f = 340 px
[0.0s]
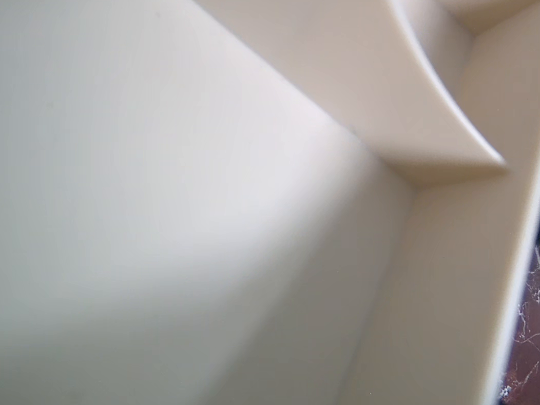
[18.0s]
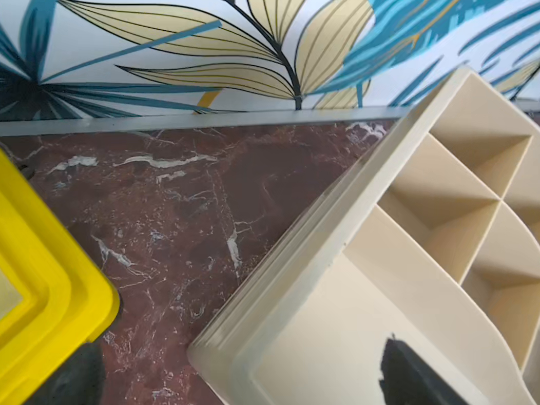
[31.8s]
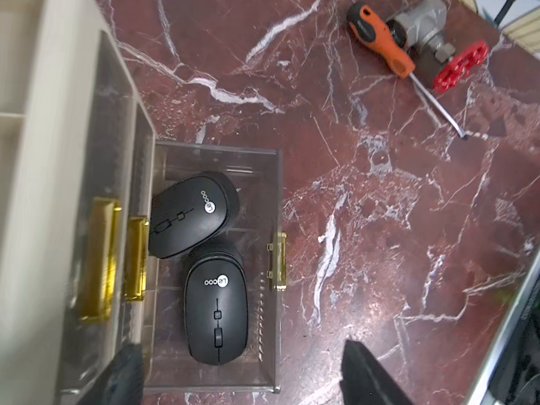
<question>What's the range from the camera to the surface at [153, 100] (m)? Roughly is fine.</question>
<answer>roughly 0.37 meters</answer>
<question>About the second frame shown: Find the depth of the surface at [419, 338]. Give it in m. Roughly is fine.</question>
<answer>roughly 0.21 meters</answer>
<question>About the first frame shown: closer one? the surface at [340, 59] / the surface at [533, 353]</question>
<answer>the surface at [340, 59]</answer>
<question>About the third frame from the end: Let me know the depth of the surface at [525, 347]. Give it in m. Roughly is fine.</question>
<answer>roughly 0.44 meters</answer>
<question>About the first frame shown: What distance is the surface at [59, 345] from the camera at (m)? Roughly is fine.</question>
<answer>roughly 0.07 meters</answer>
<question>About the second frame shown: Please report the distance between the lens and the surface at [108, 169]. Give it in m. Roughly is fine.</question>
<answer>roughly 0.41 meters</answer>
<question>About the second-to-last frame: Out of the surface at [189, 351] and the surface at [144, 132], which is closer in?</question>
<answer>the surface at [189, 351]</answer>
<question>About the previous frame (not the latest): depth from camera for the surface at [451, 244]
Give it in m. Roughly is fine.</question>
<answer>roughly 0.20 meters</answer>
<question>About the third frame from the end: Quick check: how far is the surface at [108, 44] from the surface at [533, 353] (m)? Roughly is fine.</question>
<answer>roughly 0.53 meters</answer>
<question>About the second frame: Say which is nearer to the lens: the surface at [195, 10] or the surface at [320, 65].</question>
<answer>the surface at [195, 10]</answer>
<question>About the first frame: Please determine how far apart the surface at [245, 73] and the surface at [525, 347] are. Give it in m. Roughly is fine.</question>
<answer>roughly 0.49 meters</answer>
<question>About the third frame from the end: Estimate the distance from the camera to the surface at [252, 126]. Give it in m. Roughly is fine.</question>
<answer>roughly 0.08 meters</answer>
